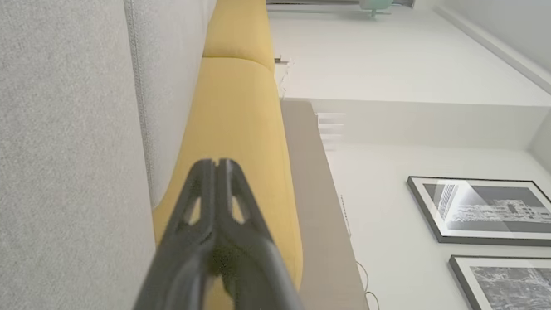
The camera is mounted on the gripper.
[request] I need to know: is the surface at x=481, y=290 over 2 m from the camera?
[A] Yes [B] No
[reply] [B]
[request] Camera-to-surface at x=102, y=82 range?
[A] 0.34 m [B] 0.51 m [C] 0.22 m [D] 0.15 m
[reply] [A]
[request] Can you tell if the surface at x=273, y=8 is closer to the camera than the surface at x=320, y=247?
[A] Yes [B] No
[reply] [B]
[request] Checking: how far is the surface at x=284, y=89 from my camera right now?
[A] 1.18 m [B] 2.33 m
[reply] [B]
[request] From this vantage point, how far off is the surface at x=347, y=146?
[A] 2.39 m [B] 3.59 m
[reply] [A]
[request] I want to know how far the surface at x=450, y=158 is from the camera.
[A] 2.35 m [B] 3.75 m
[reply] [A]
